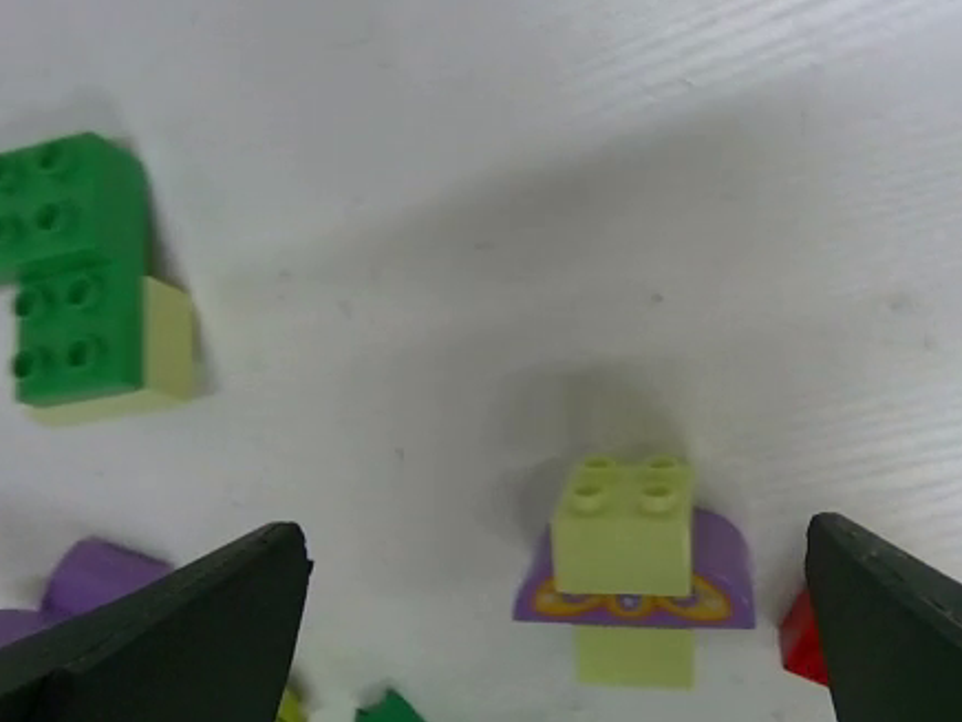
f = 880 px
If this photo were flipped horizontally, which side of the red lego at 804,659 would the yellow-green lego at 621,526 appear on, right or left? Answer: right
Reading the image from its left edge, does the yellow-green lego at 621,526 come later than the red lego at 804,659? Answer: no
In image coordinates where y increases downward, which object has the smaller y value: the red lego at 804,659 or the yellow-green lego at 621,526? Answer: the yellow-green lego
